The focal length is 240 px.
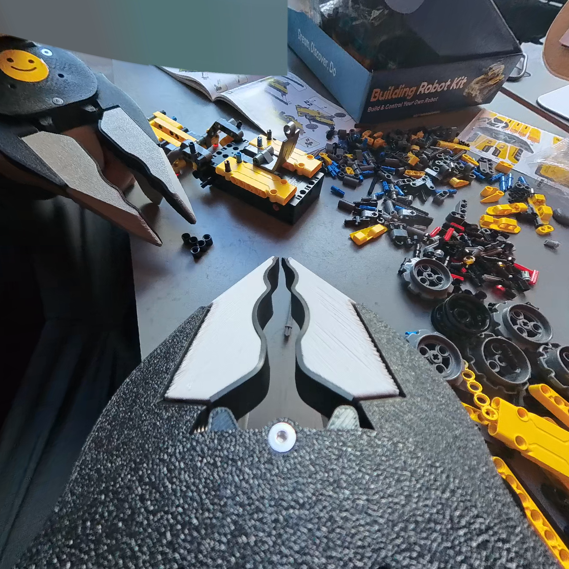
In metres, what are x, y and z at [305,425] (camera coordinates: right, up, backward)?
(0.013, -0.087, -0.148)

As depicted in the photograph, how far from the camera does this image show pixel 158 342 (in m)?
0.169

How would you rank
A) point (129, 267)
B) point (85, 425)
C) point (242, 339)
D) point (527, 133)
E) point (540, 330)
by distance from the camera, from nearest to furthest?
point (242, 339)
point (540, 330)
point (85, 425)
point (129, 267)
point (527, 133)

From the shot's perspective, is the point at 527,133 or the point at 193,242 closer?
the point at 193,242

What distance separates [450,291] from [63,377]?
0.346m

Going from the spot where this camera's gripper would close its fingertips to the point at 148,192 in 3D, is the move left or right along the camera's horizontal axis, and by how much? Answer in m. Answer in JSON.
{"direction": "left", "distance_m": 0.127}

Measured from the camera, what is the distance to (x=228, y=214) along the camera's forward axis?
23.3 cm

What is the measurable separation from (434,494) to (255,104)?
39.5 centimetres

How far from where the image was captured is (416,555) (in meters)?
0.037

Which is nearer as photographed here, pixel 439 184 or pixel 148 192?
pixel 148 192

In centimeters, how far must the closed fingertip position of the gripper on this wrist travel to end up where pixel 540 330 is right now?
19.3

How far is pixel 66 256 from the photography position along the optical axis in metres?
0.267

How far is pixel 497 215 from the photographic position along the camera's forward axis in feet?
0.815

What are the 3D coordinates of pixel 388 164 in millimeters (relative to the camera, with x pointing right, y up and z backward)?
(121, 140, -279)

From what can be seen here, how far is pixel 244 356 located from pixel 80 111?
22.9 cm

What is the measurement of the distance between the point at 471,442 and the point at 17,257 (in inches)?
14.63

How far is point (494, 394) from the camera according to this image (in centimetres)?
15.9

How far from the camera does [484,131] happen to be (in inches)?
12.96

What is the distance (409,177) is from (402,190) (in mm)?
21

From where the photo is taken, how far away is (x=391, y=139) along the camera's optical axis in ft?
0.964

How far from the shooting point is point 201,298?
18.7cm

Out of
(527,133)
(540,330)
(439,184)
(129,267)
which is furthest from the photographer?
(527,133)

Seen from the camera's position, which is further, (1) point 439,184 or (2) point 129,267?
(2) point 129,267

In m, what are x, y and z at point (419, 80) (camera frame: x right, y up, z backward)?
(0.166, 0.250, -0.293)

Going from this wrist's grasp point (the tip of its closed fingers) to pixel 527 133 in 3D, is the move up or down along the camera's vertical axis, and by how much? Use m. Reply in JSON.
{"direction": "up", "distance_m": 0.196}

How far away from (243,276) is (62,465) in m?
0.196

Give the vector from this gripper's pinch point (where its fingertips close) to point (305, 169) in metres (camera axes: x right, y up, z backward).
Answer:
(0.020, 0.093, -0.069)
